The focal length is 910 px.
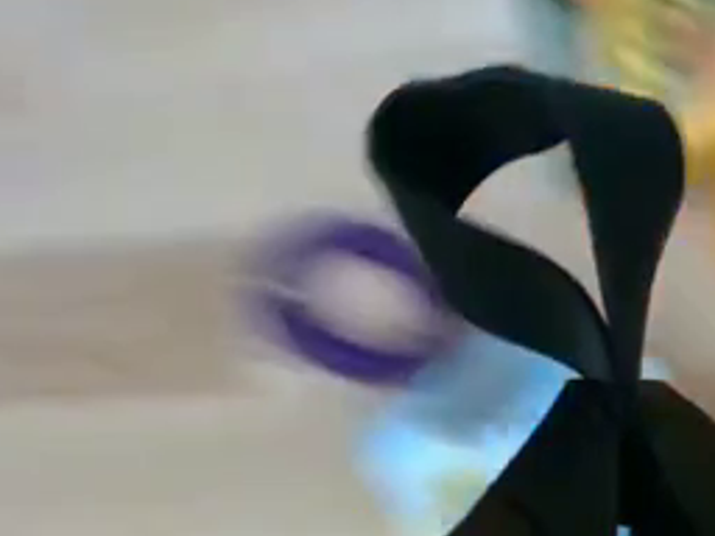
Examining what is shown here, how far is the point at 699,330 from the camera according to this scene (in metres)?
0.23

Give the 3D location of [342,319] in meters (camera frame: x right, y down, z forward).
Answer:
(-0.003, 0.015, 0.261)

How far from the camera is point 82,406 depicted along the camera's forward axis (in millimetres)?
292

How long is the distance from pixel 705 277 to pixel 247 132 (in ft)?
0.45

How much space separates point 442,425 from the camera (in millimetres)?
226

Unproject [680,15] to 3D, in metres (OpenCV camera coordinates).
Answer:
(0.073, -0.058, 0.197)

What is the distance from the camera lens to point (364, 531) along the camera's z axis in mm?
257

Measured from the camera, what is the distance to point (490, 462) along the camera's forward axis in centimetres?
21.7

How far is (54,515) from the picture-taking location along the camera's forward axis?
0.29 meters

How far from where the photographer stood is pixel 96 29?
29.6 centimetres

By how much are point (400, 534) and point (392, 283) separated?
2.74 inches

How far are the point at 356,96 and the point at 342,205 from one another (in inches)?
1.24

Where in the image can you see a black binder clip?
(529, 233)

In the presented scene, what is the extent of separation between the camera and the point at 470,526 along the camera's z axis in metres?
0.07

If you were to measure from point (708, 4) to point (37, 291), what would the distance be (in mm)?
214

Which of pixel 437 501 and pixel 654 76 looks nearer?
pixel 654 76

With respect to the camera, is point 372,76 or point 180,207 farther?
point 180,207

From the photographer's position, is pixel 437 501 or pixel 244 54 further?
pixel 244 54
